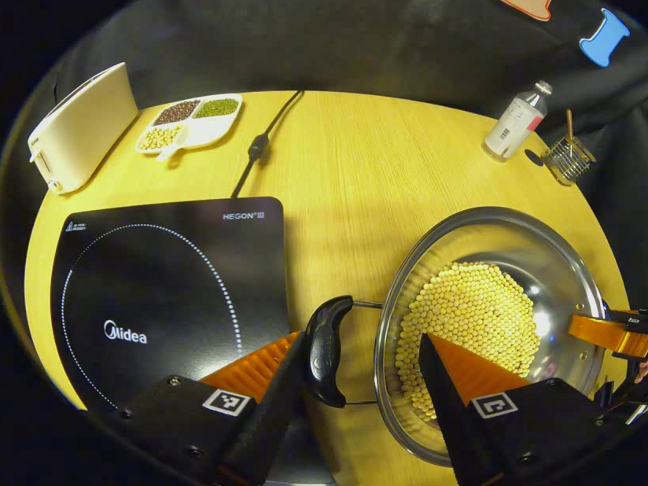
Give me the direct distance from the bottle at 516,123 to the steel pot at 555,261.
27.2 centimeters

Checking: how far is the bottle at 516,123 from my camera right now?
27.2 centimeters

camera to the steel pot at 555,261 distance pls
17.5 centimeters

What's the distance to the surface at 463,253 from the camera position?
21.0 centimeters

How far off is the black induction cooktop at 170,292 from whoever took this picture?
16.3 centimeters

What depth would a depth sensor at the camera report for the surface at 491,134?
32.9 centimeters

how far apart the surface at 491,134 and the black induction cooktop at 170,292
50.9 centimeters

